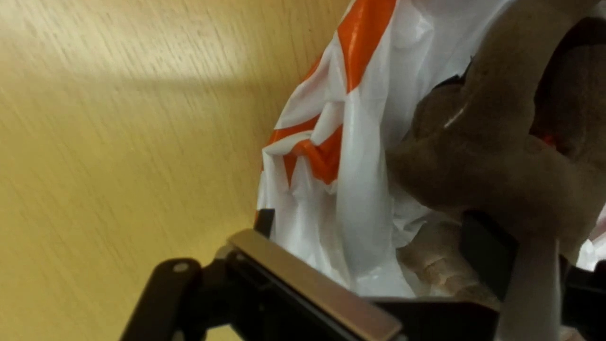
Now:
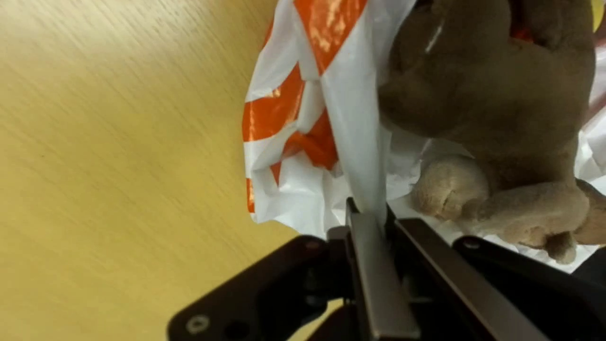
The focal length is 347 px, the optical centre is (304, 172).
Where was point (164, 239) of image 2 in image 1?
[86, 293]
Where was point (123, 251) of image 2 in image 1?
[32, 298]
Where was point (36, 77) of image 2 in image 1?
[4, 81]
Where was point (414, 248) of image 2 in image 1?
on the gripper
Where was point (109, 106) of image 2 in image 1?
[75, 131]
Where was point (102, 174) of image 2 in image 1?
[40, 202]
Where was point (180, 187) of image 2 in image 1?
[126, 236]
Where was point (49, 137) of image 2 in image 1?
out of view
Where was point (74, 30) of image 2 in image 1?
[65, 45]
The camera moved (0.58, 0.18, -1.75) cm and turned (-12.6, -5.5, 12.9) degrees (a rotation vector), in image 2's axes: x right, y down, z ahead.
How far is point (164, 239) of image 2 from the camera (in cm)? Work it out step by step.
In image 1: (86, 293)
Lens distortion: small
With the camera's turn undone = (86, 293) rotated by (12.6, 5.5, -12.9) degrees = (161, 246)
Shift in y = 246 - 239 = 7 px, too small to triangulate
Estimated depth ~ 29.9 cm
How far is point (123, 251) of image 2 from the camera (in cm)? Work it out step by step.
In image 1: (32, 298)
Lens distortion: small
With the camera's turn undone = (32, 298) rotated by (12.6, 5.5, -12.9) degrees = (119, 258)
Shift in y = 258 - 251 = 7 px, too small to triangulate
Estimated depth ~ 30.0 cm
